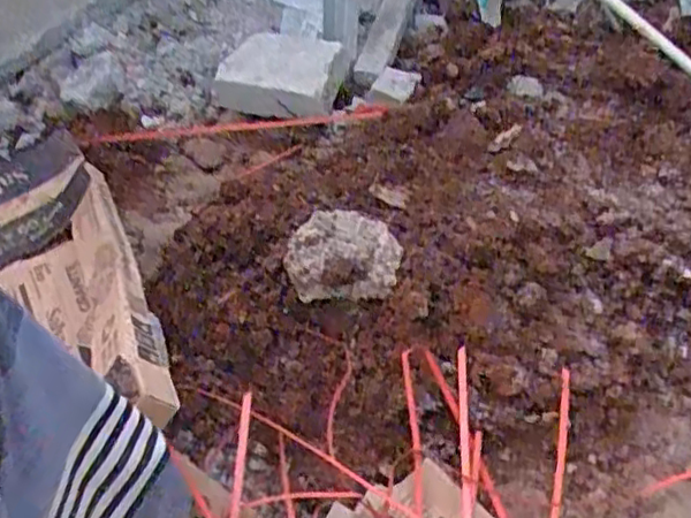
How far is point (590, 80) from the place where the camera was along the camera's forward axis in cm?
128.2

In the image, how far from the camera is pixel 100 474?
0.350 meters

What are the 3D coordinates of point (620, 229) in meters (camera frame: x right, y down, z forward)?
(0.361, -0.039, 0.952)

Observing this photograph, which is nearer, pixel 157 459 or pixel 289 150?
pixel 157 459

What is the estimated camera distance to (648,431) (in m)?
0.851

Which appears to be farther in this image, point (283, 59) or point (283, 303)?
point (283, 59)

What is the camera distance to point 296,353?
0.887 meters

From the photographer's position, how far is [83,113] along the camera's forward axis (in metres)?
1.335

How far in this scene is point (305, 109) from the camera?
1309mm

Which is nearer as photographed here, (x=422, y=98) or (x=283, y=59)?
(x=422, y=98)

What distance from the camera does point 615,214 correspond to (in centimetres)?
96.6

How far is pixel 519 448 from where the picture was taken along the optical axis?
2.752 feet

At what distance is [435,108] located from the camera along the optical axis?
48.34 inches

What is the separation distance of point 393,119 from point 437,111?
96mm

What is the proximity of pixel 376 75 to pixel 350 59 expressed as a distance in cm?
7.6

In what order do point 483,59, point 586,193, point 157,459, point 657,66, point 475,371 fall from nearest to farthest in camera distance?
1. point 157,459
2. point 475,371
3. point 586,193
4. point 657,66
5. point 483,59

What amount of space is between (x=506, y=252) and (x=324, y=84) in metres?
0.608

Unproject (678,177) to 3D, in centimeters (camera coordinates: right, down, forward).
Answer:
(48.0, -11.7, 104.3)

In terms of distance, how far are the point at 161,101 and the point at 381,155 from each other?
49.7cm

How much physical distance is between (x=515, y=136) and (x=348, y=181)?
261 mm

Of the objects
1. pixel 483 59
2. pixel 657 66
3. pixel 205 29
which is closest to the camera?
pixel 657 66

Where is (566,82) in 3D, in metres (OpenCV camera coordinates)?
(0.414, -0.332, 1.359)

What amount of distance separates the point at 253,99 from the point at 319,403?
70.2 cm
